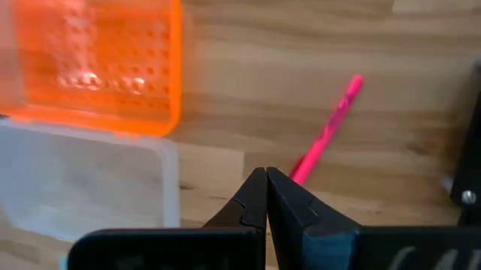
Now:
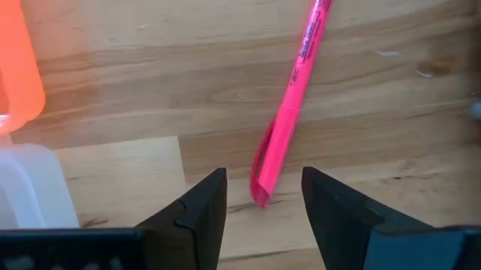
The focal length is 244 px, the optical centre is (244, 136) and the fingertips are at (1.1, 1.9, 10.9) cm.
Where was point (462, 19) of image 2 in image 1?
[444, 123]
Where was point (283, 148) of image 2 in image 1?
[306, 175]
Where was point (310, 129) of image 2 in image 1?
[326, 167]
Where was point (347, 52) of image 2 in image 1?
[360, 127]
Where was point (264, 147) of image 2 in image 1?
[294, 171]
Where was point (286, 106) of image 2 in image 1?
[313, 150]
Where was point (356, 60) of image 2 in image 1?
[365, 133]
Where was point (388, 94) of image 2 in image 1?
[383, 158]
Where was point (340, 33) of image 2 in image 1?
[359, 115]
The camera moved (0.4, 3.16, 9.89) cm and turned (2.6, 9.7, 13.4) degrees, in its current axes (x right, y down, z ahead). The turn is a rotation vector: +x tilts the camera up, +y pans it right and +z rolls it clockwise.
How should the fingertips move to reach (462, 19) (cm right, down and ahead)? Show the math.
Same point in image 1: (444, 123)
Lens distortion: small
Corrected for the turn = (444, 123) rotated by (-2.6, -9.7, -13.4) degrees = (376, 98)
Disparity in x = 376 - 462 = -86 px
Pixels from centre = 376 - 244 = 132 px
Depth = (focal length * move right - pixels from centre * move ahead) / disparity = (244 * 0.4 - 132 * 9.89) / (-86) = (97.6 - 1305.48) / (-86) = -1207.88 / (-86) = 14.0 cm
Right of the camera = (x - centre x) * depth / focal length = (462 - 244) * 14.0 / 244 = 12.5 cm
Down from the camera = (y - centre y) * depth / focal length = (19 - 136) * 14.0 / 244 = -6.7 cm
From the fingertips = (right, down, depth) - fingertips = (12.5, -6.7, 14.0) - (1.1, 1.9, 10.9) = (11.4, -8.6, 3.1) cm
Between the fingers? no
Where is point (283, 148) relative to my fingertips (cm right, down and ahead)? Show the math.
Same point in image 1: (306, 175)
Lens distortion: small
Corrected for the turn = (306, 175) rotated by (-2.6, -9.7, -13.4) degrees = (272, 175)
Disparity in y = 175 - 148 = 27 px
Pixels from centre = 175 - 136 = 39 px
Depth = (focal length * move down - pixels from centre * move ahead) / disparity = (244 * 3.16 - 39 * 9.89) / 27 = (771.04 - 385.71) / 27 = 385.33 / 27 = 14.3 cm
Right of the camera = (x - centre x) * depth / focal length = (283 - 244) * 14.3 / 244 = 2.3 cm
Down from the camera = (y - centre y) * depth / focal length = (148 - 136) * 14.3 / 244 = 0.7 cm
From the fingertips = (right, down, depth) - fingertips = (2.3, 0.7, 14.3) - (1.1, 1.9, 10.9) = (1.2, -1.2, 3.4) cm
Between the fingers? no
